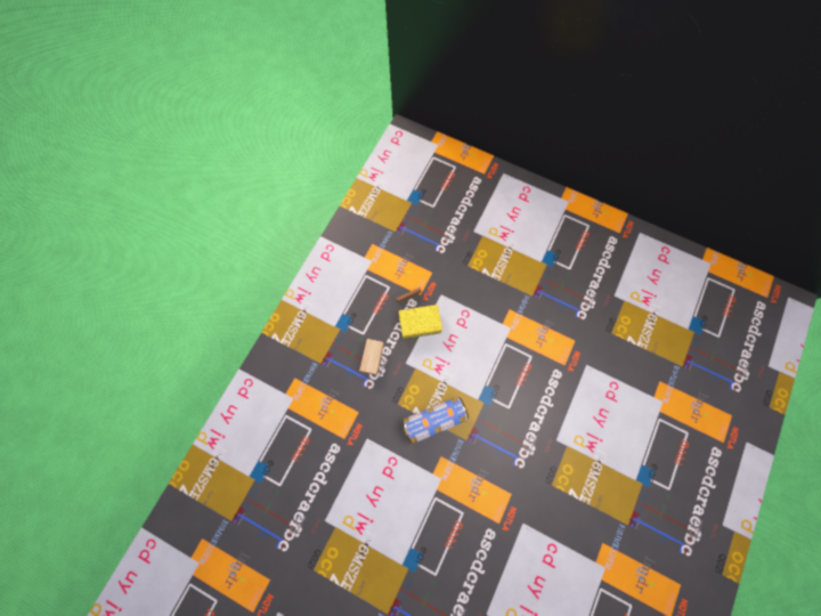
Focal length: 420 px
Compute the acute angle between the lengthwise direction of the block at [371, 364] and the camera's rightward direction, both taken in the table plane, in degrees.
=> 79
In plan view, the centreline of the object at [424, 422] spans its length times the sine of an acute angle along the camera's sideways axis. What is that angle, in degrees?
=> 69
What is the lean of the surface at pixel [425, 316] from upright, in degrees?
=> 90
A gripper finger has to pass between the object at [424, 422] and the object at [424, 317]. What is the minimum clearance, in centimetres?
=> 14.6
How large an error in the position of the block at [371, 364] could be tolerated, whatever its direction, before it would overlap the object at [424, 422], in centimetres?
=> 11.2
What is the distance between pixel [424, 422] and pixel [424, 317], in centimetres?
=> 22.4
